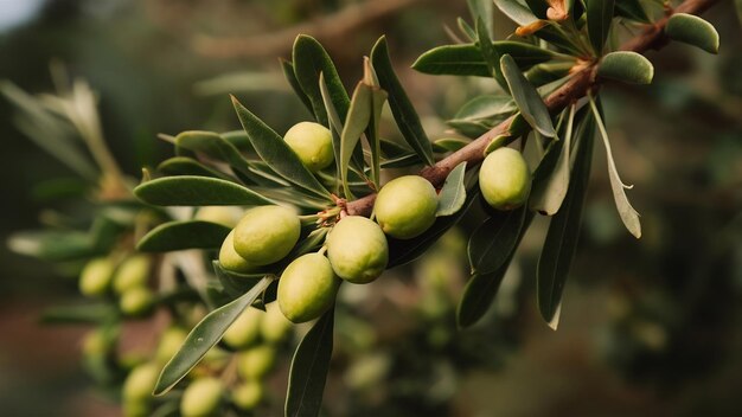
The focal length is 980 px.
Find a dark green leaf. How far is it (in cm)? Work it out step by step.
Position in the image: (563, 230)
Edges: (544, 318), (589, 116)
Apparent size = √((589 − 544)² + (318 − 116)²) = 207 px
Real size ≈ 6.7 cm
Depth = focal length × real size ÷ apparent size = 980 × 6.7 ÷ 207 = 31.7 cm
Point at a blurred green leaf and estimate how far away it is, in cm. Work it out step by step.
Position in the image: (197, 192)
Edges: (134, 188), (274, 203)
Apparent size = √((274 − 134)² + (203 − 188)²) = 141 px
Real size ≈ 4.2 cm
Depth = focal length × real size ÷ apparent size = 980 × 4.2 ÷ 141 = 29.2 cm
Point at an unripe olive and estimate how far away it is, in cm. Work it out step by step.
Position in the image: (307, 288)
Edges: (290, 320), (322, 255)
Apparent size = √((322 − 290)² + (320 − 255)²) = 72 px
Real size ≈ 2.0 cm
Depth = focal length × real size ÷ apparent size = 980 × 2.0 ÷ 72 = 27.2 cm
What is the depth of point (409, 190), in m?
0.273
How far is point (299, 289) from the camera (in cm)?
27.3
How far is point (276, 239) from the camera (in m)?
0.277
